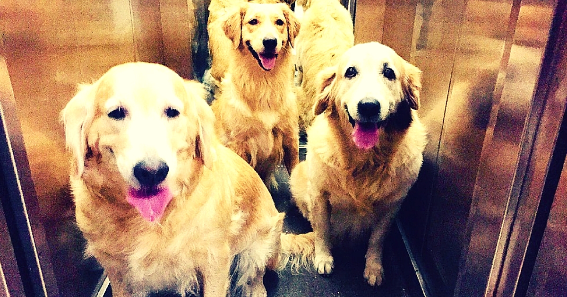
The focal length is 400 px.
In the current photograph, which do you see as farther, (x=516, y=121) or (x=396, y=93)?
(x=396, y=93)

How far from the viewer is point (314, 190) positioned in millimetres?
1990

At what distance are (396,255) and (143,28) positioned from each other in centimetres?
205

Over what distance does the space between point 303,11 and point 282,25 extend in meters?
0.96

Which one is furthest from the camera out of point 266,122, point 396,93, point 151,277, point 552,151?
point 266,122

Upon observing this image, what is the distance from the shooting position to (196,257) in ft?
4.30

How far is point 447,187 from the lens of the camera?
159 cm

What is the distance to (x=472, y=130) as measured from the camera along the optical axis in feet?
4.38

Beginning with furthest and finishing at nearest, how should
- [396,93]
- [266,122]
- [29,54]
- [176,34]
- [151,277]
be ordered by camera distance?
[176,34]
[266,122]
[396,93]
[151,277]
[29,54]

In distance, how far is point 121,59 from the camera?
2.03m

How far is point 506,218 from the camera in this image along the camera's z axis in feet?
3.39

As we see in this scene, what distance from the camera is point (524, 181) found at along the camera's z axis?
968 millimetres

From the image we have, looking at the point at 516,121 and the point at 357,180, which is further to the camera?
the point at 357,180

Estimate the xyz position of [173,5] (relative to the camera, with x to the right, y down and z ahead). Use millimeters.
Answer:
(-853, -1105, 3131)

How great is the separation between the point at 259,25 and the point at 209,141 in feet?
4.63

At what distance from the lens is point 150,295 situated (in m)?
1.76

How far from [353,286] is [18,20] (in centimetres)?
168

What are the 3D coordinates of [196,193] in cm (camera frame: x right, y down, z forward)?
(-27, 14, 126)

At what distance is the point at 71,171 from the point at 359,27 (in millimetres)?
2523

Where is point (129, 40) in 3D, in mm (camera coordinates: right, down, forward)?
(-839, -587, 2203)

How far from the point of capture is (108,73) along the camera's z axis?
3.69 feet

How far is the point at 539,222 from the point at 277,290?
1256mm

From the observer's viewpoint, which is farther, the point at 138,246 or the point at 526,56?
the point at 138,246
